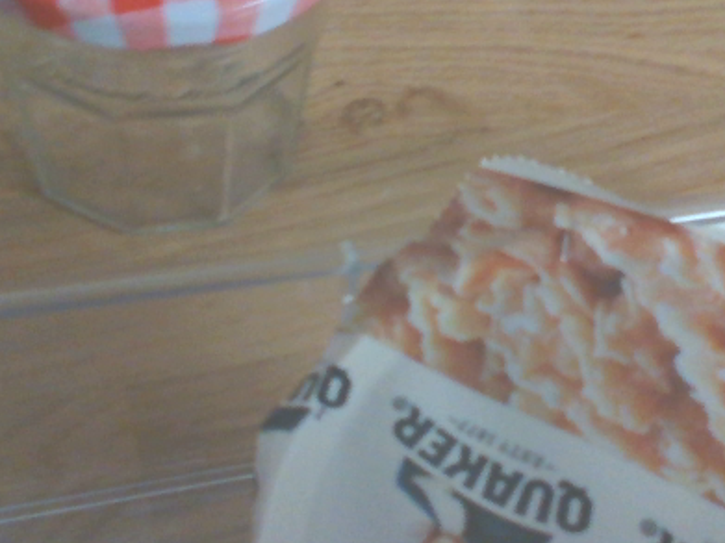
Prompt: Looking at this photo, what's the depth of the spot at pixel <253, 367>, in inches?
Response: Roughly 12.4 inches

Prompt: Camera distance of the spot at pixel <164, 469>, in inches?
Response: Roughly 11.8 inches

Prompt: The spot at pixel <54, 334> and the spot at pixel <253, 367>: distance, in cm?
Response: Roughly 5.5 centimetres

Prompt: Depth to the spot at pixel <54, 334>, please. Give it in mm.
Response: Roughly 313 millimetres

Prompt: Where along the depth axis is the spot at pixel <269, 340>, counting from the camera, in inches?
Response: Roughly 12.5 inches

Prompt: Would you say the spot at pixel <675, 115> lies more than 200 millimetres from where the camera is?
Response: Yes

